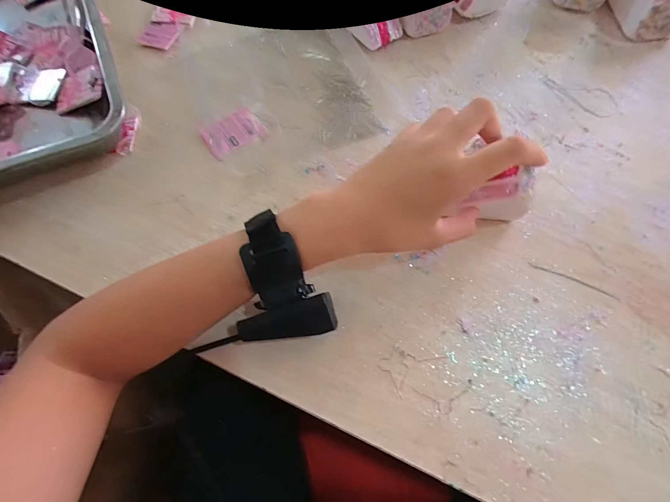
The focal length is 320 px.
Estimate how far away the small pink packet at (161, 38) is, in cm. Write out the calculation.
Edges: (137, 40), (185, 26)
Physical size: about 6.1 cm
Size in pixels = sqrt((185 - 137)^2 + (40 - 26)^2) = 50 px
Depth = focal length * physical size / size in pixels = 320 * 6.1 / 50 = 39.0 cm
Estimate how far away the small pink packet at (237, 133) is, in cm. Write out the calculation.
Edges: (206, 146), (259, 119)
Physical size: about 6.2 cm
Size in pixels = sqrt((259 - 206)^2 + (146 - 119)^2) = 59 px
Depth = focal length * physical size / size in pixels = 320 * 6.2 / 59 = 33.6 cm
